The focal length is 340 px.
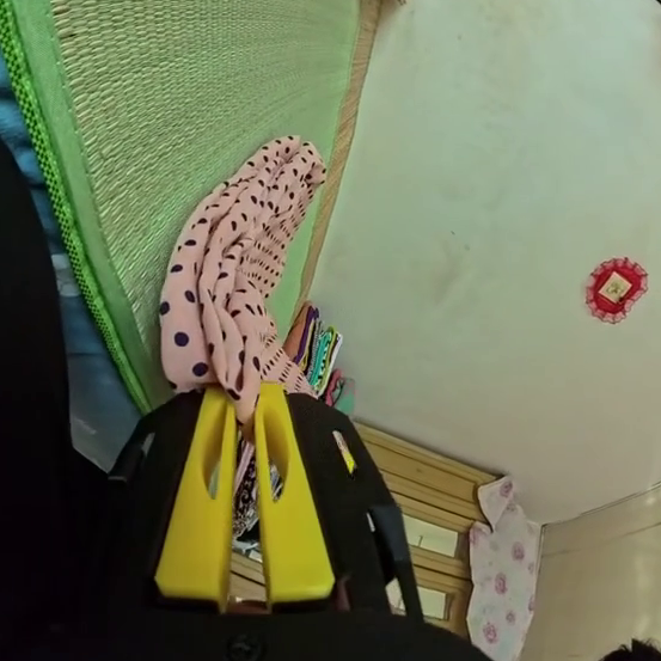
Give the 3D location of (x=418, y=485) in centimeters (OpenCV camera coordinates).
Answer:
(59.3, 93.0, 195.7)

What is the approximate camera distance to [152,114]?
145mm

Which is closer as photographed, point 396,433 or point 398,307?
point 398,307

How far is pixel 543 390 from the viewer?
156.1 centimetres

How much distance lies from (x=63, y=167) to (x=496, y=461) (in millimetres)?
2523

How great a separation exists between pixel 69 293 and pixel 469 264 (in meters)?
1.306

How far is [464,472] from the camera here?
209.0cm

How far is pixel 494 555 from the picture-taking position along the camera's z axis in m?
1.737

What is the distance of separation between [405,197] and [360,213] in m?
0.174

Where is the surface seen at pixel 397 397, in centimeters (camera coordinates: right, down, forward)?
(38.6, 36.2, 189.1)

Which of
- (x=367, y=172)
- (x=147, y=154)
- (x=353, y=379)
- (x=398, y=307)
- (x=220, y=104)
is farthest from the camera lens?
(x=353, y=379)

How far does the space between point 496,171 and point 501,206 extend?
0.395 ft

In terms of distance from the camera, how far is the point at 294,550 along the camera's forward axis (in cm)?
6.2

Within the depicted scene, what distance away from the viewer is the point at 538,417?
1.703 meters

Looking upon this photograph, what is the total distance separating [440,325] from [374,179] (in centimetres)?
67.4

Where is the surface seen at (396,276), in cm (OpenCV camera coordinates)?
(26.6, -21.8, 137.1)

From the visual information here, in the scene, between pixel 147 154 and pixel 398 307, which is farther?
pixel 398 307

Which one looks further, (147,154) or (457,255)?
(457,255)

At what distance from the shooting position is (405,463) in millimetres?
2036

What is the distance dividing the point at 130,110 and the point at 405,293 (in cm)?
134.5

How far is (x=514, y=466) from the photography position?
2066 millimetres

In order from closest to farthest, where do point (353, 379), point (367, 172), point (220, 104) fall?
point (220, 104) → point (367, 172) → point (353, 379)

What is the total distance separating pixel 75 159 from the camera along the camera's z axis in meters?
0.104
